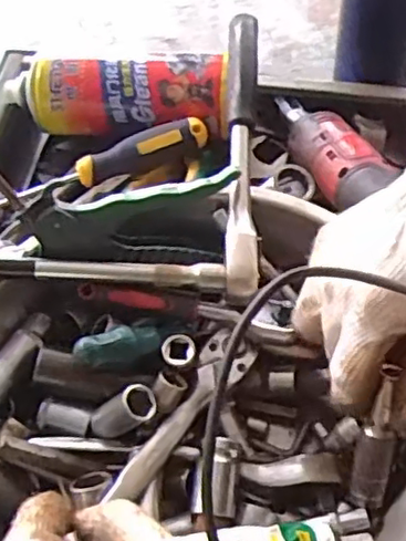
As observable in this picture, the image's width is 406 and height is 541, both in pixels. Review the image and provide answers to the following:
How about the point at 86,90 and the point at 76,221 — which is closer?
the point at 76,221

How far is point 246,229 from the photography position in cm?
39.9

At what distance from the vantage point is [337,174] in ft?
1.565

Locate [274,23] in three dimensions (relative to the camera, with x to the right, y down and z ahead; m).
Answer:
(0.189, -0.645, 1.847)

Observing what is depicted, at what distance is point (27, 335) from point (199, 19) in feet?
5.324

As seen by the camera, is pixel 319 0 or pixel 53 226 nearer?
pixel 53 226

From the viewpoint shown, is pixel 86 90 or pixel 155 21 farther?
pixel 155 21

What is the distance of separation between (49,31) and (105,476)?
172.2 centimetres

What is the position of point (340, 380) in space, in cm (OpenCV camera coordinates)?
(6.8, 5.4, 34.7)

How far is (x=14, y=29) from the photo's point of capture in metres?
1.816

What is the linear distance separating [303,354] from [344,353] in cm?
7.3

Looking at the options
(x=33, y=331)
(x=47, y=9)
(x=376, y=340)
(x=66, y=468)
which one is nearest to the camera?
(x=376, y=340)

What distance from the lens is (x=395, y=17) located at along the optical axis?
0.511 m

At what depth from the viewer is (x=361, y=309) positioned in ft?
1.073

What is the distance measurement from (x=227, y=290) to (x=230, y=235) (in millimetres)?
31

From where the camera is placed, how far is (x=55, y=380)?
15.23 inches

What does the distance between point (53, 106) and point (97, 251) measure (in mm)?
174

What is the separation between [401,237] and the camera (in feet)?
1.068

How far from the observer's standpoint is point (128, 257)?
410 millimetres

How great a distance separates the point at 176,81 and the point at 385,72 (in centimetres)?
17.0

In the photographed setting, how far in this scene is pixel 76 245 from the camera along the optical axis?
15.91 inches

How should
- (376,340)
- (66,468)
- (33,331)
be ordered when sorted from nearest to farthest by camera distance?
(376,340) < (66,468) < (33,331)

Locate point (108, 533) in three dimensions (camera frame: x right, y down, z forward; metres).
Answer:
(-0.038, 0.108, 0.293)
